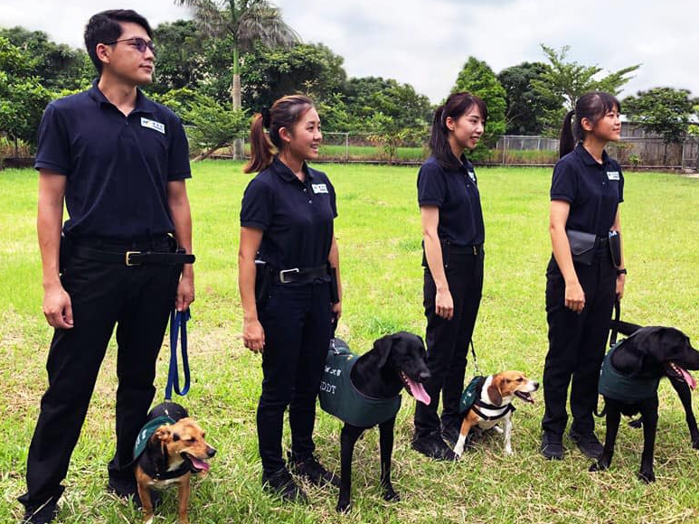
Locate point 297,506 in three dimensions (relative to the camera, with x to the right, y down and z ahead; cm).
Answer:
(-25, 116, 284)

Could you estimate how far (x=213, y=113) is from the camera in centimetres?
2744

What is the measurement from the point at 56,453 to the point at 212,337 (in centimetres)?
280

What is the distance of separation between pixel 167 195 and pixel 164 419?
3.36 ft

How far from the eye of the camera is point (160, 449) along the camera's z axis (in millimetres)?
2581

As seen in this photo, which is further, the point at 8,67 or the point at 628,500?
the point at 8,67

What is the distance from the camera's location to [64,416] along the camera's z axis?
2.54 metres

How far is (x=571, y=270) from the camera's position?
3.25m

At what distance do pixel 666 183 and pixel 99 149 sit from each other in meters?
21.5

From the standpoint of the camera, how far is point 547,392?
3.50 m

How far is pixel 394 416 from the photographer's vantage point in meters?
2.85

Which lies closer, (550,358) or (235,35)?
(550,358)

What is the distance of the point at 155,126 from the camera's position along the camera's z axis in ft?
8.61

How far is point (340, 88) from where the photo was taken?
36864 mm

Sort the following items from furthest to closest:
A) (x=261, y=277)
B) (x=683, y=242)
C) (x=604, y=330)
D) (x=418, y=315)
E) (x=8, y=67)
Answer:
(x=8, y=67)
(x=683, y=242)
(x=418, y=315)
(x=604, y=330)
(x=261, y=277)

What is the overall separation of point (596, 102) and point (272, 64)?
1192 inches

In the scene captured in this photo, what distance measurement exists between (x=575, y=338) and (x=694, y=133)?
73.0 ft

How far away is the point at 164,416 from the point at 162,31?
34.6 m

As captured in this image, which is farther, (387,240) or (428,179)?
(387,240)

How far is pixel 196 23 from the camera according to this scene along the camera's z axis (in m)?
31.2

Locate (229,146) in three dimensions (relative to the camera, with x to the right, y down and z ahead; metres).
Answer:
(-5.83, -5.60, 29.72)

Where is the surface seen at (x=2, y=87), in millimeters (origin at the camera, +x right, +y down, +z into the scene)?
(-11435, -5764, 20561)

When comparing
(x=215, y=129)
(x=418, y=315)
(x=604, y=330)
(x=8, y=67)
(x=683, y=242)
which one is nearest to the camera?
(x=604, y=330)
